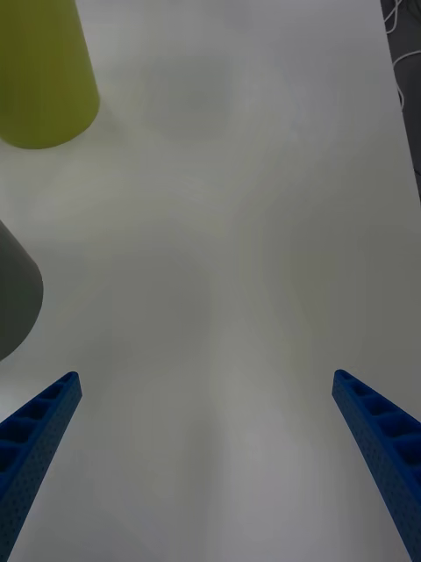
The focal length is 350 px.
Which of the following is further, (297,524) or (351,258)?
(351,258)

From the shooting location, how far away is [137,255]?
1.331 feet

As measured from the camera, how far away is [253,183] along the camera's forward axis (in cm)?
43.8

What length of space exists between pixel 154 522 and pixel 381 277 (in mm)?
332

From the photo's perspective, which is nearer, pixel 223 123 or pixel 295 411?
pixel 295 411

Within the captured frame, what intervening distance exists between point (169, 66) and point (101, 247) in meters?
0.318

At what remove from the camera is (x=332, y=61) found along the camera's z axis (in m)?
0.515

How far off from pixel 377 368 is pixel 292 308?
10.1cm

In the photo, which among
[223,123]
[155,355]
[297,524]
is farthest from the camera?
[223,123]

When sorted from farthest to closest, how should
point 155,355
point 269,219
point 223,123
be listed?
point 223,123
point 269,219
point 155,355

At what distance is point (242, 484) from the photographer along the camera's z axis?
0.309 metres

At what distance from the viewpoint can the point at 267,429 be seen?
12.85 inches

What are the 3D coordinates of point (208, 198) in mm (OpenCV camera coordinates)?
(-1, -106, 433)

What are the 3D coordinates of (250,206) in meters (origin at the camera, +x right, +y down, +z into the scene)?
(0.051, -0.094, 0.425)

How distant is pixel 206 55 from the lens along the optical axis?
0.527m

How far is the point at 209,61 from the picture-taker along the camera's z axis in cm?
52.3

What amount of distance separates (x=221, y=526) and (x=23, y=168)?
0.480 m

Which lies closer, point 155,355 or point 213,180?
point 155,355

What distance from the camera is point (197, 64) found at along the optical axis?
1.713ft

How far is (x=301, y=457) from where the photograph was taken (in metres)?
0.315

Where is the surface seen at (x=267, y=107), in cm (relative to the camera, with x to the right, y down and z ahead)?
(8.2, -24.9, 48.6)

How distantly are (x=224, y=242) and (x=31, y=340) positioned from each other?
0.240 meters

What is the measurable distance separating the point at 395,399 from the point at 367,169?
281mm
